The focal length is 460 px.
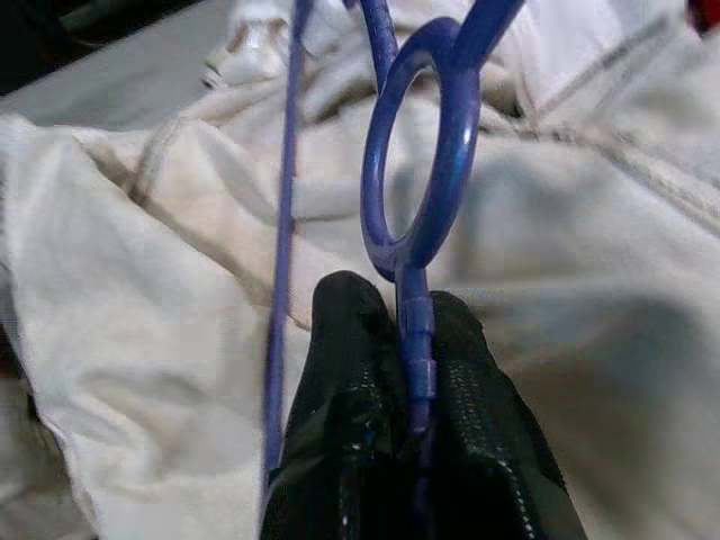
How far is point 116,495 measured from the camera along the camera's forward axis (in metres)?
0.125

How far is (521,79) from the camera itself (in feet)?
0.503

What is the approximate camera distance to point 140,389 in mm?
144

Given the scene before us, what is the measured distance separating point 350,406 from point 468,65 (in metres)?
0.049

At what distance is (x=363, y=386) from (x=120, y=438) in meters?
0.110

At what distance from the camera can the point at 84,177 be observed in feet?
0.570

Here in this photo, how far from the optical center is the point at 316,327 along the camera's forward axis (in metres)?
0.077

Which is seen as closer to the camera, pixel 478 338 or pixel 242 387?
pixel 478 338

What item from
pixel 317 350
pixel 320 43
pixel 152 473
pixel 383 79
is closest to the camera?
pixel 317 350

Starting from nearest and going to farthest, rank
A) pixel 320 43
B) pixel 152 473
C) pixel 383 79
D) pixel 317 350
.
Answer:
1. pixel 317 350
2. pixel 383 79
3. pixel 152 473
4. pixel 320 43

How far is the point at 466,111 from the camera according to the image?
0.063 metres

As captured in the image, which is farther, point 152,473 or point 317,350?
point 152,473

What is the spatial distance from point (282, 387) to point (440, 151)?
88 mm

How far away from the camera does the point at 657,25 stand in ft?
0.494

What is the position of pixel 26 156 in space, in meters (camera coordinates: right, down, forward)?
(-0.134, -0.044, 0.184)

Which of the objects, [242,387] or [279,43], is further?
[279,43]

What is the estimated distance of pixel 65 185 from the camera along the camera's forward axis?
17.5 cm

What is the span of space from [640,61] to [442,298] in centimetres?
12.0

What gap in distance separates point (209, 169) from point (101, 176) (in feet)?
0.134

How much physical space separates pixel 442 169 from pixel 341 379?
0.033 meters

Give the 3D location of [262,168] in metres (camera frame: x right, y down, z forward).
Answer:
(-0.037, -0.038, 0.176)

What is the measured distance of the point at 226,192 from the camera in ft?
0.581

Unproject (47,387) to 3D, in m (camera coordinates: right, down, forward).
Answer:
(-0.107, 0.042, 0.156)
